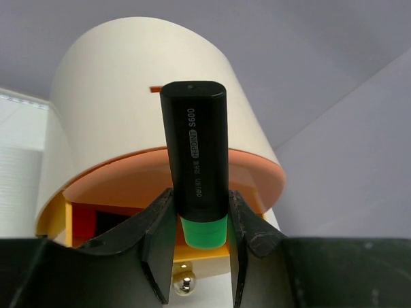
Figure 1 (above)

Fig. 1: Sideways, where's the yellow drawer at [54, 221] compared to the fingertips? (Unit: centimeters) Left 11.8 centimeters
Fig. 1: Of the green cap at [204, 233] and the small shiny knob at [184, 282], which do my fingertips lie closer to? The green cap
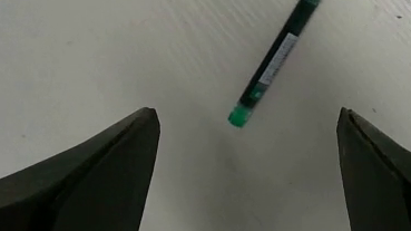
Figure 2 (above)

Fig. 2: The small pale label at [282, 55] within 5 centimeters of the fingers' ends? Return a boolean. False
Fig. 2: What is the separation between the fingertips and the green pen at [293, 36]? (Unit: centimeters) 8.2 centimeters
